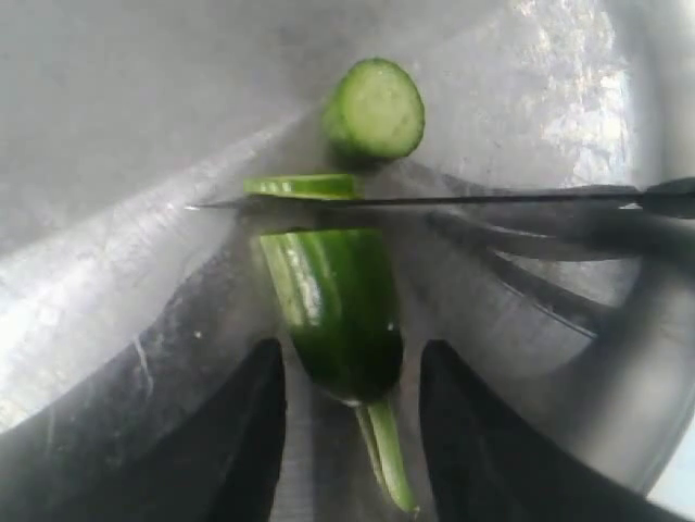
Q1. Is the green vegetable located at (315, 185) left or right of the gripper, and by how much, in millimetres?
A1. 8 to the left

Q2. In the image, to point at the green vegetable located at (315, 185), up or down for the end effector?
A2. up

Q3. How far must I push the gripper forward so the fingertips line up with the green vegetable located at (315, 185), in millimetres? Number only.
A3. 14

